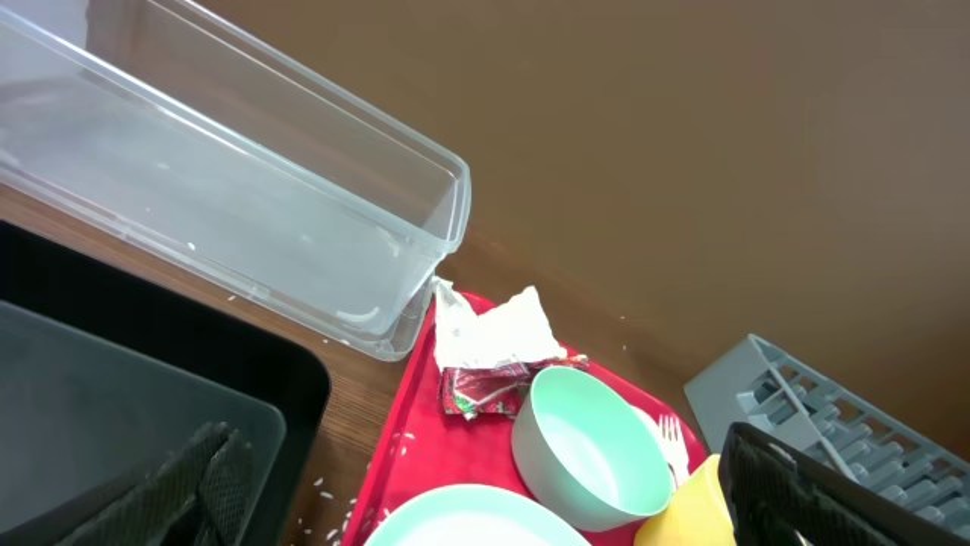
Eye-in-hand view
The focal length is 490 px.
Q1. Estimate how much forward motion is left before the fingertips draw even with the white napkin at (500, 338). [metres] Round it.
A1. 0.27 m

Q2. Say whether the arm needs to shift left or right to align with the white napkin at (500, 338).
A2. right

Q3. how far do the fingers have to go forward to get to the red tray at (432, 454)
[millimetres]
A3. 162 mm

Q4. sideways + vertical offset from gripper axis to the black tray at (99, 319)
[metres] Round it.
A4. left by 0.20 m, down by 0.06 m

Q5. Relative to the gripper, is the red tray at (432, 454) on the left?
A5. yes

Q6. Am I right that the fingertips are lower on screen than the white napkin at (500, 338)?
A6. yes

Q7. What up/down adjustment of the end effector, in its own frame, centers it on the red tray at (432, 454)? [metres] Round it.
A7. down by 0.17 m

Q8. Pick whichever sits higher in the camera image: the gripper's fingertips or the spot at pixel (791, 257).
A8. the spot at pixel (791, 257)

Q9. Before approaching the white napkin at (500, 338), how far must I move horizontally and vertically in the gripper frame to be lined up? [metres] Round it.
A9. right by 0.01 m, down by 0.15 m

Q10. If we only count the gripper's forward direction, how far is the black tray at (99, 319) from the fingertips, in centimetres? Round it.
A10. 14 cm

